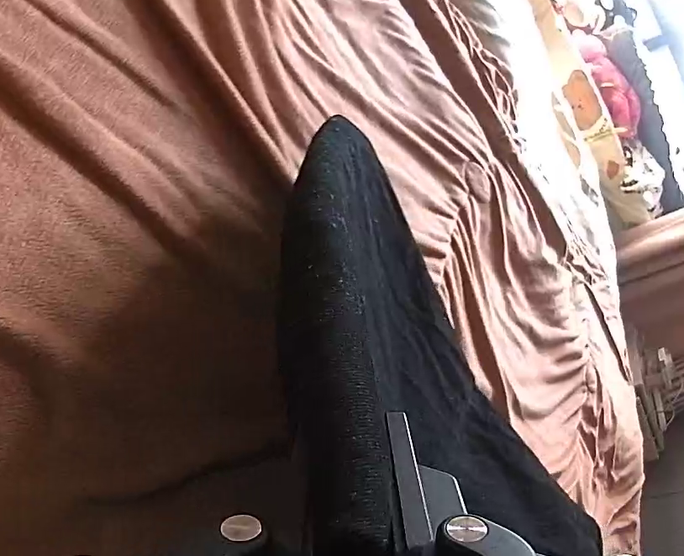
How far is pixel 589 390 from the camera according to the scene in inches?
29.52

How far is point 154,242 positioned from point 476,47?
831mm

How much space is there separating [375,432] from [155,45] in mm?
269

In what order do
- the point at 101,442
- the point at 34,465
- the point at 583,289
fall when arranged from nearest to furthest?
the point at 34,465 < the point at 101,442 < the point at 583,289

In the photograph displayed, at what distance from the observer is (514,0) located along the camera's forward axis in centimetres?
111.5

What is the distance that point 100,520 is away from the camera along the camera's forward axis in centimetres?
16.2

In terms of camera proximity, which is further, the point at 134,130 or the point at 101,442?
the point at 134,130

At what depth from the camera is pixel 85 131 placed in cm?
21.3

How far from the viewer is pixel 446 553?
0.244 ft

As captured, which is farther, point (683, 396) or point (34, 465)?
point (683, 396)

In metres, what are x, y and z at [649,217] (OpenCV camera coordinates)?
(1.138, -0.231, 1.667)

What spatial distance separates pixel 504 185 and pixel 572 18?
1193mm

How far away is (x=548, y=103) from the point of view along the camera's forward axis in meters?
1.248

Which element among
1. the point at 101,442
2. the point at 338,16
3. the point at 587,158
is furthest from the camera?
the point at 587,158

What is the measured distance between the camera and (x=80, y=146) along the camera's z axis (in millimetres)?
210

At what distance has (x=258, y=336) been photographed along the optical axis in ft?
0.867

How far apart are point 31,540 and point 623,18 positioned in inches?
93.12

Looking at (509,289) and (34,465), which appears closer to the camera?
(34,465)

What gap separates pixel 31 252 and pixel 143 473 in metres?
0.098

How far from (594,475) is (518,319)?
323 millimetres

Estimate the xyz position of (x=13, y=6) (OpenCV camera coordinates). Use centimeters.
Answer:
(-16.7, -13.9, 19.8)

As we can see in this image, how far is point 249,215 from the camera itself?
294 mm

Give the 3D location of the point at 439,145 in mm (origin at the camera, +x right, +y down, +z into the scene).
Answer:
(115, -155, 588)
